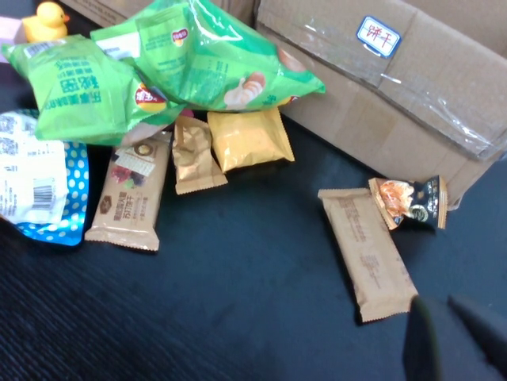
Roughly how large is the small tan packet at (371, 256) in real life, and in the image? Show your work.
True span ≈ 13.2 cm
Endpoints: (348, 190), (392, 314)
Span in the image = √((392 - 348)² + (314 - 190)²) = 132 px
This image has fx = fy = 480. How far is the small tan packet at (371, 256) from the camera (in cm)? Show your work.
Distance = focal length × true span / span in the image = 480 × 13.2 / 132 = 48.0 cm
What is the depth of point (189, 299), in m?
0.414
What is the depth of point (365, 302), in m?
0.435
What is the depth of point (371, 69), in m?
0.460
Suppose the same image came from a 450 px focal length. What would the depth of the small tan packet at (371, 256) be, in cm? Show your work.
Distance = focal length × true span / span in the image = 450 × 13.2 / 132 = 45.0 cm
